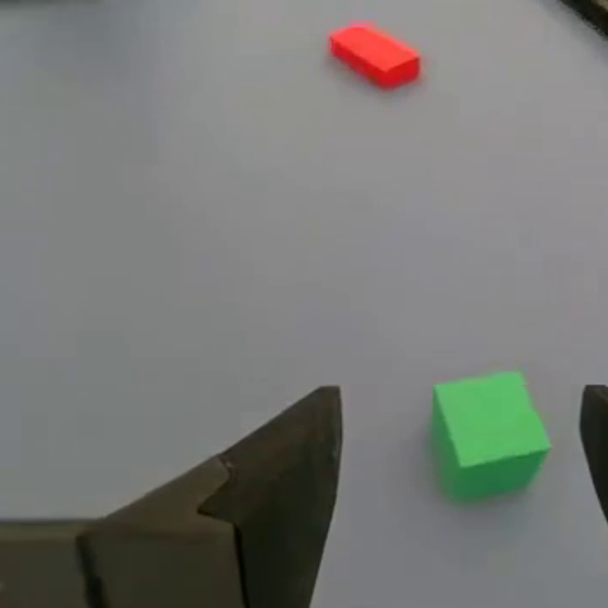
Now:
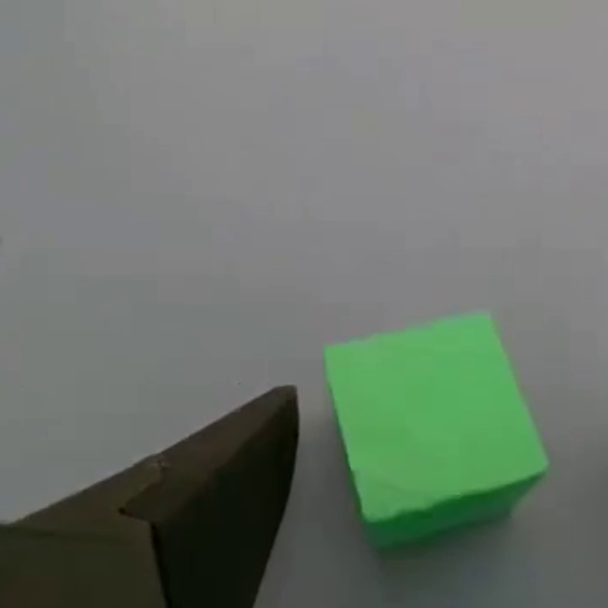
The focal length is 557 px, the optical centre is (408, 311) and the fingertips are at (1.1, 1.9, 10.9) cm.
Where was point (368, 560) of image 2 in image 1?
[447, 504]
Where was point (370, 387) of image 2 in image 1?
[461, 401]
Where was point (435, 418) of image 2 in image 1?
[493, 418]
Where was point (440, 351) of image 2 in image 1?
[495, 385]
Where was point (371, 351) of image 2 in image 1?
[462, 384]
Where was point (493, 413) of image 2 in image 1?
[522, 417]
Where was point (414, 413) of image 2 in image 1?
[483, 415]
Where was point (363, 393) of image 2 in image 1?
[458, 404]
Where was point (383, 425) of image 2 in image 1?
[468, 420]
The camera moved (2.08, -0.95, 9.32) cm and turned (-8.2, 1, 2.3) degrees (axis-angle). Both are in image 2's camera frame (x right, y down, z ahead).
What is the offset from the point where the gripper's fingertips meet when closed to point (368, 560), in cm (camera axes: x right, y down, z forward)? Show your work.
In image 1: (447, 504)
Lens distortion: small
With the camera's turn undone = (447, 504) rotated by (8.2, -1, -2.3) degrees = (442, 417)
Shift in y = 417 - 560 = -143 px
Pixels from centre = 417 - 311 = 106 px
Depth = (focal length * move down - pixels from centre * move ahead) / shift = (557 * (-0.95) - 106 * 9.32) / (-143) = (-529.15 - 987.92) / (-143) = -1517.07 / (-143) = 10.6 cm
Right of the camera = (x - centre x) * depth / focal length = (368 - 408) * 10.6 / 557 = -0.8 cm
Down from the camera = (y - centre y) * depth / focal length = (560 - 311) * 10.6 / 557 = 4.7 cm
Offset = (right, down, depth) - fingertips = (-0.8, 4.7, 10.6) - (1.1, 1.9, 10.9) = (-1.9, 2.8, -0.3) cm
Would closing now pinch that exact spot? no
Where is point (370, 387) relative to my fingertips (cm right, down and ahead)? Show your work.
In image 1: (461, 401)
Lens distortion: small
With the camera's turn undone = (461, 401) rotated by (8.2, -1, -2.3) degrees = (453, 318)
Shift in x = 453 - 370 = 83 px
Pixels from centre = 453 - 408 = 45 px
Depth = (focal length * move right - pixels from centre * move ahead) / shift = (557 * 2.08 - 45 * 9.32) / 83 = (1158.56 - 419.4) / 83 = 739.16 / 83 = 8.9 cm
Right of the camera = (x - centre x) * depth / focal length = (370 - 408) * 8.9 / 557 = -0.6 cm
Down from the camera = (y - centre y) * depth / focal length = (387 - 311) * 8.9 / 557 = 1.2 cm
Offset = (right, down, depth) - fingertips = (-0.6, 1.2, 8.9) - (1.1, 1.9, 10.9) = (-1.7, -0.7, -2.0) cm
Would closing now pinch that exact spot? maybe
